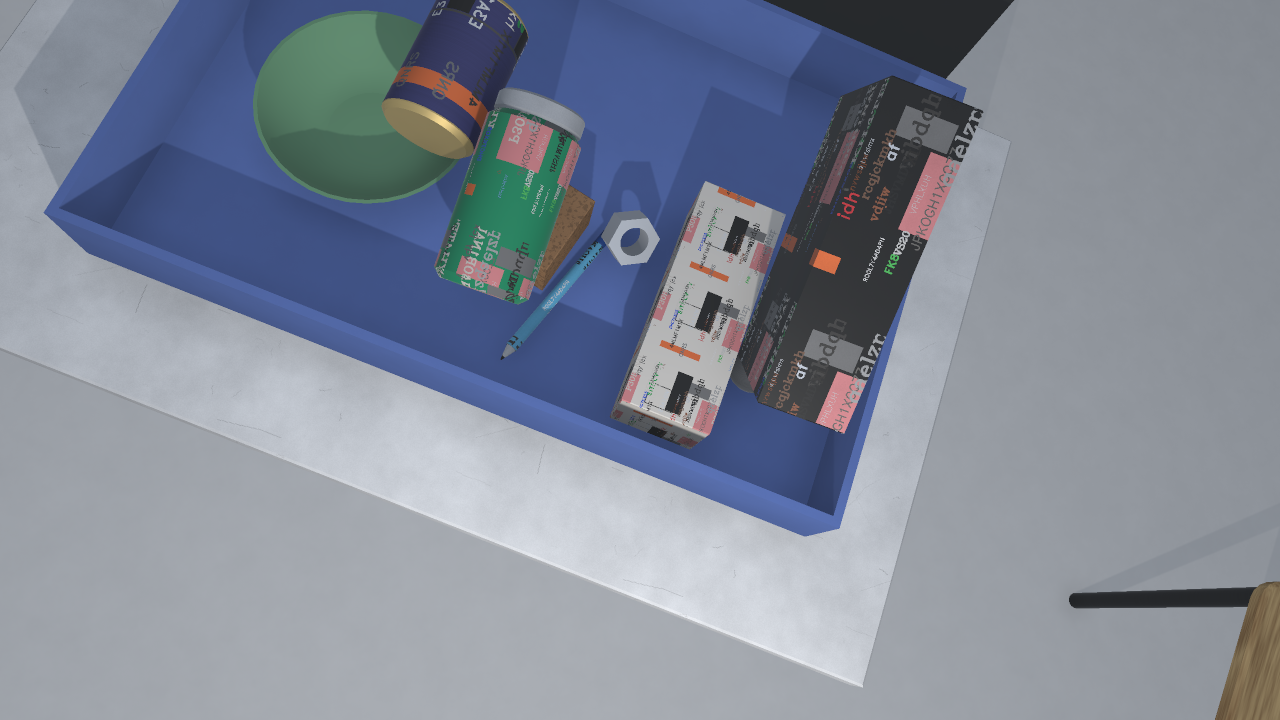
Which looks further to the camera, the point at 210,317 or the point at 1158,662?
the point at 1158,662

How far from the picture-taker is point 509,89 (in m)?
0.65

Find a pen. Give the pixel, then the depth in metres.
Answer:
(554, 296), 0.742 metres

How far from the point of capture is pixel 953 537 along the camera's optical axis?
1.71m

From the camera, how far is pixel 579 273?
2.470 ft

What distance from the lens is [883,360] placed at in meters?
0.71

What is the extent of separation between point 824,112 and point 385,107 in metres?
0.40

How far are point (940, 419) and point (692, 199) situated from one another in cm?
114.1

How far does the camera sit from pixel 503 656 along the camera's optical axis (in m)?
1.53

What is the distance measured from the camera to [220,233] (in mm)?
721

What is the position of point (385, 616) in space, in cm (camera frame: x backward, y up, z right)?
(-151.3, -42.3, -42.0)

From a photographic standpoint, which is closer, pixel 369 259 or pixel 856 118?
pixel 856 118

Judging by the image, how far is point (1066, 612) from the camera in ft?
5.61

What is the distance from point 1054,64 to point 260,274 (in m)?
1.90

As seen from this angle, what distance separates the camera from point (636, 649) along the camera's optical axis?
1.57 metres

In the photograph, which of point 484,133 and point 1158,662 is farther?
point 1158,662

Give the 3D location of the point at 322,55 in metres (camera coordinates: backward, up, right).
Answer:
(-0.748, 0.248, -0.259)

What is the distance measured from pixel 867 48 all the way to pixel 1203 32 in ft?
6.01

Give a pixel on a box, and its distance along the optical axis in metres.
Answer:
[699, 317], 0.698 metres
